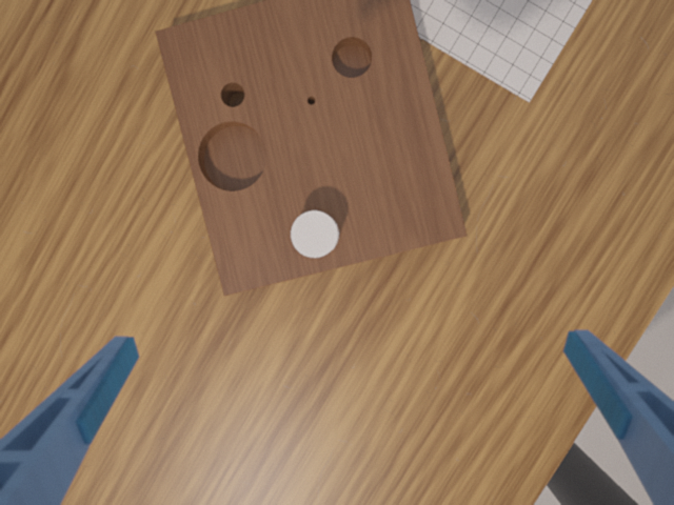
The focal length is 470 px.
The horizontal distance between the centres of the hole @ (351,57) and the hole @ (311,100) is 4 centimeters.
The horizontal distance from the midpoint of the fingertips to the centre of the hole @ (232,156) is 11 centimeters.
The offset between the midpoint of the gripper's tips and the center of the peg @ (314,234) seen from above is 4 centimeters.
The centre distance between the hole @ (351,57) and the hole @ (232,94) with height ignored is 8 centimeters.
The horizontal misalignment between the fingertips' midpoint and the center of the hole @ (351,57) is 14 centimeters.
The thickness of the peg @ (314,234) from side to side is 3 centimeters.
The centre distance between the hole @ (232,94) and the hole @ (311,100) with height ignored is 5 centimeters.
